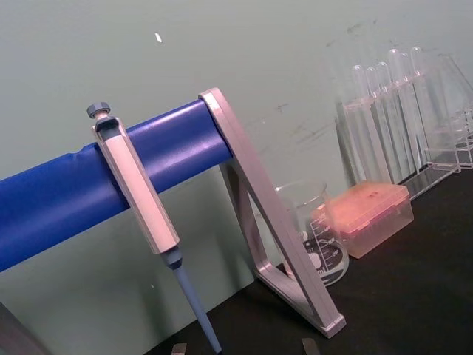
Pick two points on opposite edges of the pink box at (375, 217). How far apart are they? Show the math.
Physical size ≈ 11.4 cm
Opposite edges: (356, 185), (388, 238)
Size in the image = √((388 - 356)² + (238 - 185)²) = 62 px
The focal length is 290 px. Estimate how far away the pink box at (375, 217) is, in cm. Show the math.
Distance = focal length × physical size / size in the image = 290 × 11.4 / 62 = 53.3 cm
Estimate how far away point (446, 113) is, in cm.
65.2
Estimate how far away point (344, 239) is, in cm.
47.9
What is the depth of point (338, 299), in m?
0.417
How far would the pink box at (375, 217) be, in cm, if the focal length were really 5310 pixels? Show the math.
Distance = focal length × physical size / size in the image = 5310 × 11.4 / 62 = 976.4 cm
